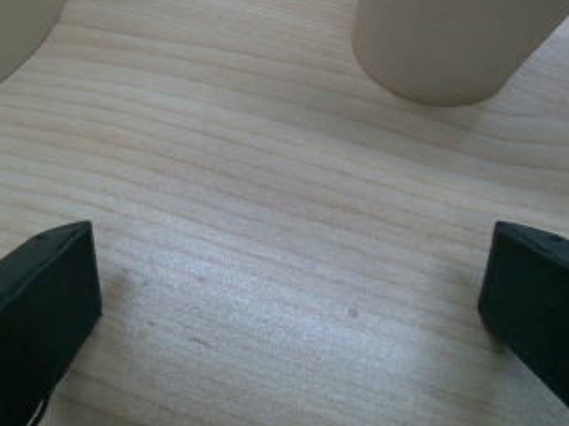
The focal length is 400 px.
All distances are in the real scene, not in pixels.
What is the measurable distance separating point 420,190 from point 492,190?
0.068ft

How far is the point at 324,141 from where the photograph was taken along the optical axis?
123mm

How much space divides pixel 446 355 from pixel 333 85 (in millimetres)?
86

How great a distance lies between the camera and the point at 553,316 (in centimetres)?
7.2

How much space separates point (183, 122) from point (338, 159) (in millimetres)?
49

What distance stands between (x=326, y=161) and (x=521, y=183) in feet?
0.186

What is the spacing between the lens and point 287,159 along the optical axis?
4.69 inches

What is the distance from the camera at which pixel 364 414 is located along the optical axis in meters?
0.092

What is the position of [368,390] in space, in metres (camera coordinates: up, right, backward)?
(-0.041, 0.019, -0.094)

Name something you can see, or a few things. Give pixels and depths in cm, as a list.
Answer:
- paper cup [455,39]: 10.7 cm

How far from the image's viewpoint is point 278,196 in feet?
0.373

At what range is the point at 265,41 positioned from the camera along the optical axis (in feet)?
0.457

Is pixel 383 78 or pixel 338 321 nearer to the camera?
pixel 338 321

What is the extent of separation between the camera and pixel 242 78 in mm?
131

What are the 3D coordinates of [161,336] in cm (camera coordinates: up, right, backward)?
(-3.0, -3.0, -9.6)

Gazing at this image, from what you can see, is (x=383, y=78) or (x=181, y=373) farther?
(x=383, y=78)

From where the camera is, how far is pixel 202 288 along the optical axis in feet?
0.332

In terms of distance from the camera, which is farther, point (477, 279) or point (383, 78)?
point (383, 78)
